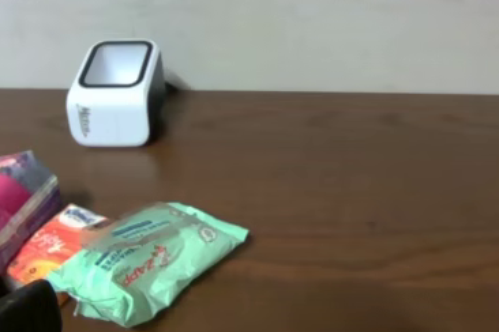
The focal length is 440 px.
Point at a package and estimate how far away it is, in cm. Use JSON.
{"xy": [146, 255], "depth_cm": 29.7}
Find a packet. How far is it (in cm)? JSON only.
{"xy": [52, 245], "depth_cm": 31.5}
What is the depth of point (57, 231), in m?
0.325
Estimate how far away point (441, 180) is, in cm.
42.2
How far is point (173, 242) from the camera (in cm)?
31.2
